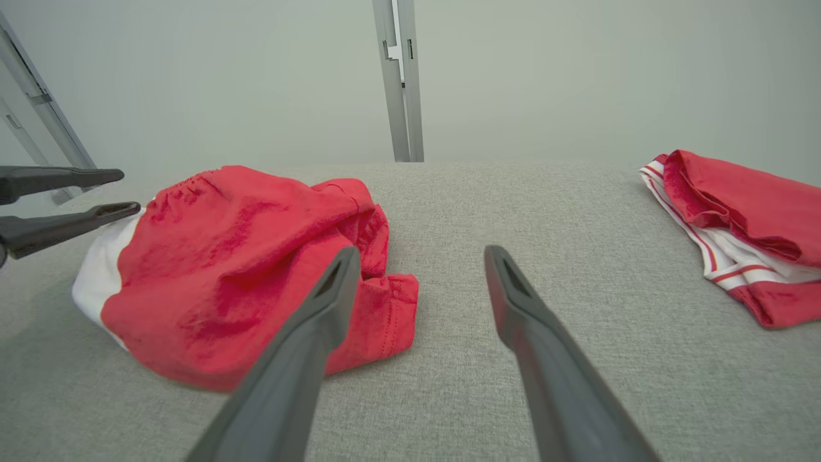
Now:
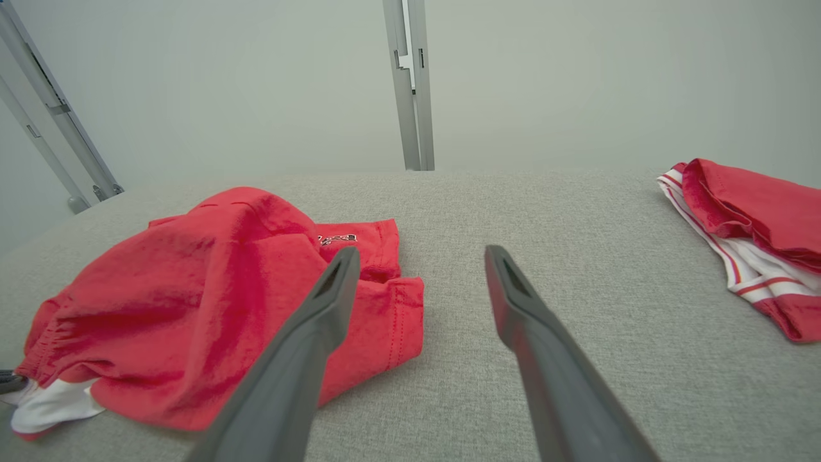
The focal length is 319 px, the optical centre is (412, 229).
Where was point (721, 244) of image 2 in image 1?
[699, 233]
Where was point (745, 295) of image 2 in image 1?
[721, 282]
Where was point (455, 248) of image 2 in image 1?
[439, 237]
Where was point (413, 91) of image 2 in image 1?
[402, 84]
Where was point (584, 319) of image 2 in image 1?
[563, 305]
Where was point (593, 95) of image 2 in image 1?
[581, 88]
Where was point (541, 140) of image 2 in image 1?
[529, 132]
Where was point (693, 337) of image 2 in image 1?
[668, 322]
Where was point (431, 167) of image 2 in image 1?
[420, 156]
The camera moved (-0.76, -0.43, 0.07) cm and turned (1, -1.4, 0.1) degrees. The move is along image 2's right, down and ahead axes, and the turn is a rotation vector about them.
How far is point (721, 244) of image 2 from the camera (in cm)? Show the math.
In image 1: (699, 233)
Lens distortion: too large to triangulate
Depth ≈ 25.8 cm
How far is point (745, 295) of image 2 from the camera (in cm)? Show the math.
In image 1: (721, 282)
Lens distortion: too large to triangulate
Depth ≈ 21.2 cm
